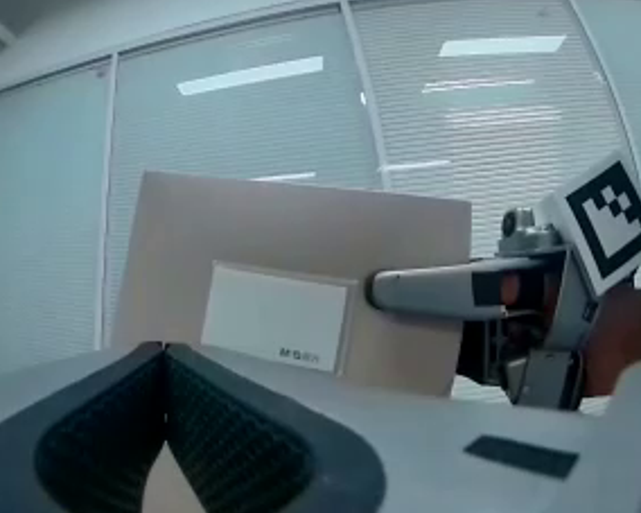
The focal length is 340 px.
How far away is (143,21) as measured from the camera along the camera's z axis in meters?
1.31

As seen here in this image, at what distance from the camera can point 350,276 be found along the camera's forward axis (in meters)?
0.21

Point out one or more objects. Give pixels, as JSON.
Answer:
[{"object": "folder", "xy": [290, 258]}]

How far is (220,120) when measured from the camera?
130.0 centimetres

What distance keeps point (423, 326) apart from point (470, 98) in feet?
4.72

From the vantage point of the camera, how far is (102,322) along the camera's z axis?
1.21 meters

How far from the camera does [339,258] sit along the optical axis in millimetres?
212

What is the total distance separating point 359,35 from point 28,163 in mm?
1760

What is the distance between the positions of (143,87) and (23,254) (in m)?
1.04

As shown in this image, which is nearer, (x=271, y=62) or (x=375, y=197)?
(x=375, y=197)

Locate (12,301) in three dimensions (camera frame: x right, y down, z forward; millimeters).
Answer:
(-1401, 308, 1195)

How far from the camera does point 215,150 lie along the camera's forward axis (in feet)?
4.23

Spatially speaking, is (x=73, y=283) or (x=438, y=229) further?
(x=73, y=283)

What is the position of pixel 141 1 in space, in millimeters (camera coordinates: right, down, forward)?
(-854, -1377, 1319)

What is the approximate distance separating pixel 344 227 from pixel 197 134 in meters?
1.28

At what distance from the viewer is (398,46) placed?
136.7 cm

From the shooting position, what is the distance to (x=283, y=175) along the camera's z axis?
1.30 metres

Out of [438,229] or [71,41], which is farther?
[71,41]
